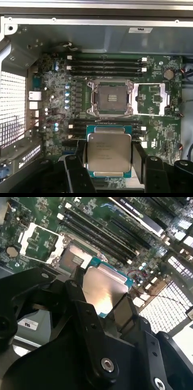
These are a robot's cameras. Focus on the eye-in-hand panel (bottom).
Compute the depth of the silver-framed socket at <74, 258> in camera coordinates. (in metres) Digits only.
0.31
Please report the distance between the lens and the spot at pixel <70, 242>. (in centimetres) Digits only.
29
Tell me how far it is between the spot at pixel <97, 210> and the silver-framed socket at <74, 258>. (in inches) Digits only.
4
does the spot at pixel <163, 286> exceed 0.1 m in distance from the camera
Yes
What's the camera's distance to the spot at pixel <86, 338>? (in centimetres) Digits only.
7
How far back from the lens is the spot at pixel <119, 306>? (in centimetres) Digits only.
15
